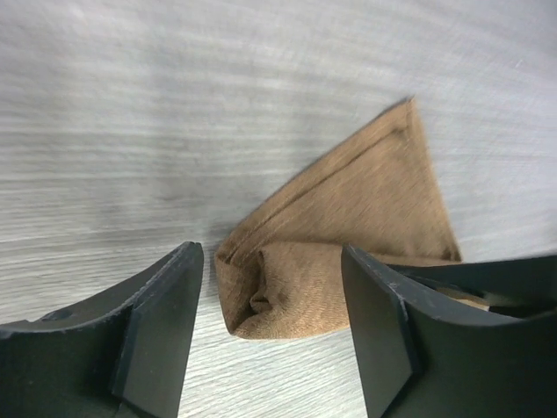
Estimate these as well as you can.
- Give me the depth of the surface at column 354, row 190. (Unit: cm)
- around 24.1 centimeters
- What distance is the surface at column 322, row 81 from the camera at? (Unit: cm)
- around 21.6 centimeters
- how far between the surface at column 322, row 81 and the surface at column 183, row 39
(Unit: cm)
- around 8.8 centimeters
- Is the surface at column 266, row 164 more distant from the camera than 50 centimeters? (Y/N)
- N
